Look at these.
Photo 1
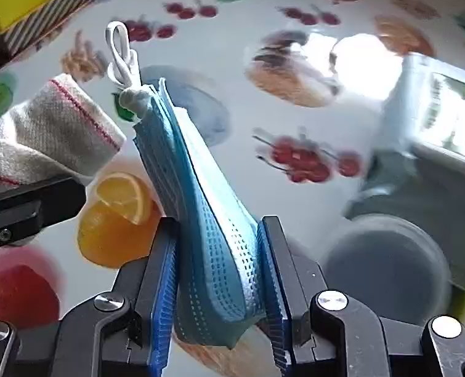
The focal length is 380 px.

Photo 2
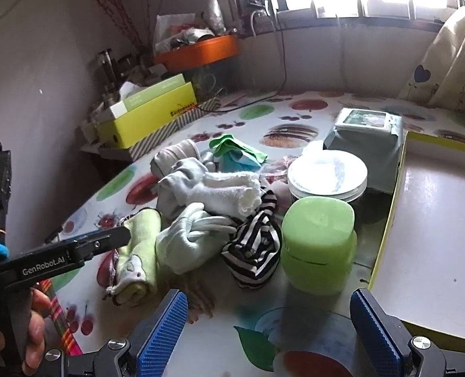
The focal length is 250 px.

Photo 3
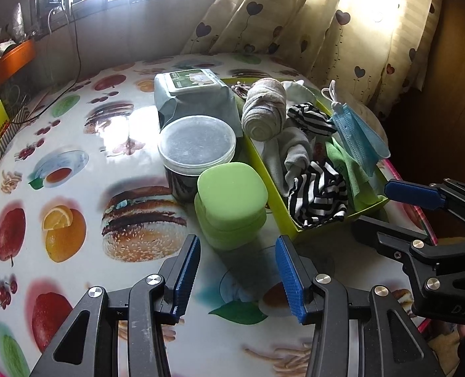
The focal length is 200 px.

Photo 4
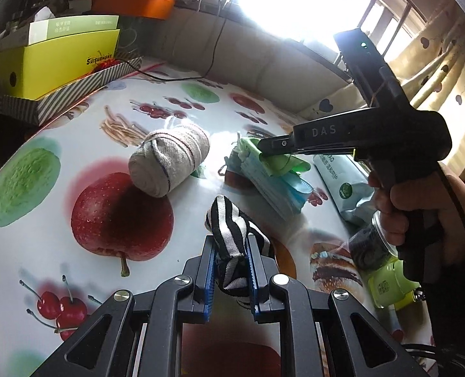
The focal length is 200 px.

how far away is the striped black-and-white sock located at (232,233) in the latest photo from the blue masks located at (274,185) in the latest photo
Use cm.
9.8 centimetres

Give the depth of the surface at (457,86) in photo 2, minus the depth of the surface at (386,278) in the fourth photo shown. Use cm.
18.8 centimetres

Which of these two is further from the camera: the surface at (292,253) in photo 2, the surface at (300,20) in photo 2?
The surface at (300,20) in photo 2

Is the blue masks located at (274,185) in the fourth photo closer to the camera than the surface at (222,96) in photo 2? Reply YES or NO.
YES

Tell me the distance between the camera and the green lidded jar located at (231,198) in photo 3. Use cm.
14.0 centimetres

